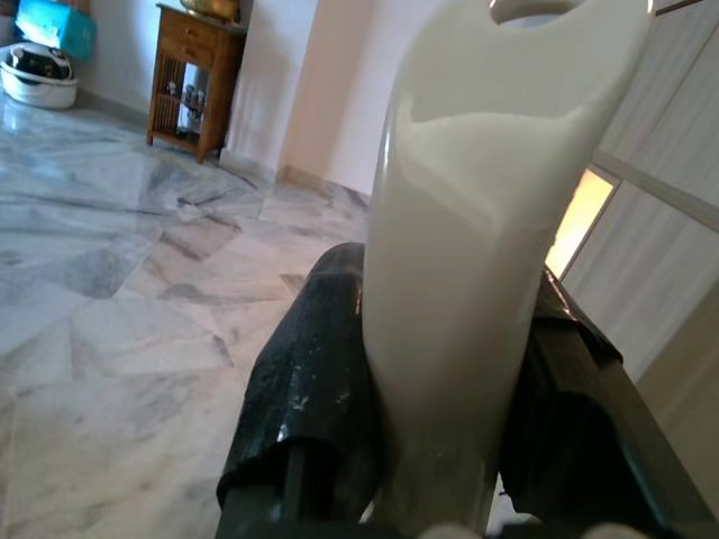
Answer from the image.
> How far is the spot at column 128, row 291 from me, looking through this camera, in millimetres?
1287 mm
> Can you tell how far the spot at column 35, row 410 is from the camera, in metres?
0.893 m
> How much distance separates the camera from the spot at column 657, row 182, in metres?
0.791 m
